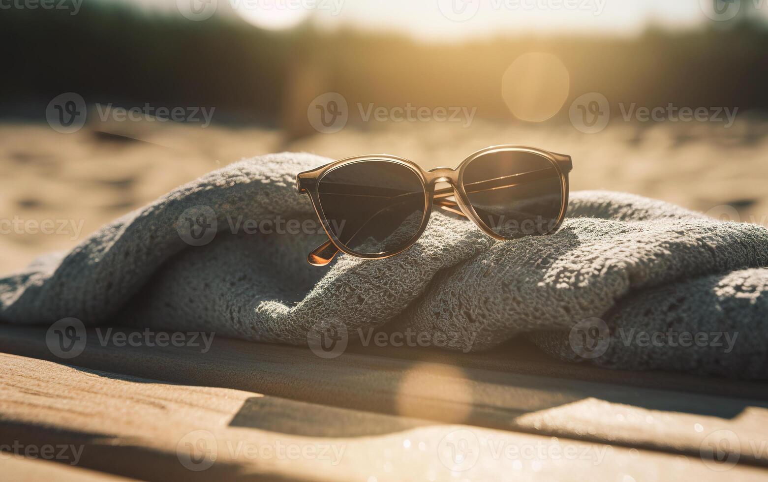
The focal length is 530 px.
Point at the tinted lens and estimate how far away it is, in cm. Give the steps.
Position in the image: (372, 205)
Opposite edges: (320, 196), (423, 213)
Apparent span = √((423 - 320)² + (213 - 196)²) = 104 px
True span ≈ 5.4 cm
Depth = focal length × true span / apparent span = 530 × 5.4 / 104 = 27.5 cm
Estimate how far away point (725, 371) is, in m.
0.20
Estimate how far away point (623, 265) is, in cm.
20.5
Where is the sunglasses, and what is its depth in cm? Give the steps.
Position in the image: (409, 195)
Opposite edges: (315, 209), (566, 184)
Apparent span = √((566 - 315)² + (209 - 184)²) = 252 px
True span ≈ 13.1 cm
Depth = focal length × true span / apparent span = 530 × 13.1 / 252 = 27.6 cm
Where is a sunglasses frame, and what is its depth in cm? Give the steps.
Position in the image: (429, 195)
Opposite edges: (316, 211), (570, 169)
Apparent span = √((570 - 316)² + (211 - 169)²) = 257 px
True span ≈ 13.3 cm
Depth = focal length × true span / apparent span = 530 × 13.3 / 257 = 27.4 cm
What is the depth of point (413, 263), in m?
0.25
